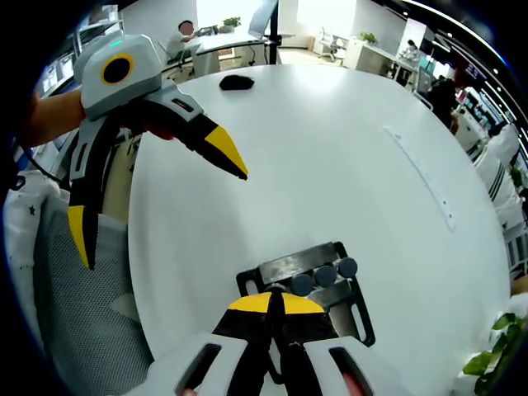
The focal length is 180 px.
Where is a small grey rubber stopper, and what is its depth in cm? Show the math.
Pixel: (301, 284)
Endpoints: (289, 285), (313, 285)
Apparent span = 313 − 289 = 24 px
True span ≈ 1.9 cm
Depth = focal length × true span / apparent span = 180 × 1.9 / 24 = 14.2 cm
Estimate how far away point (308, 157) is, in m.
0.276
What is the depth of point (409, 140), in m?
0.335
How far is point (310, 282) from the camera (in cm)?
13.4
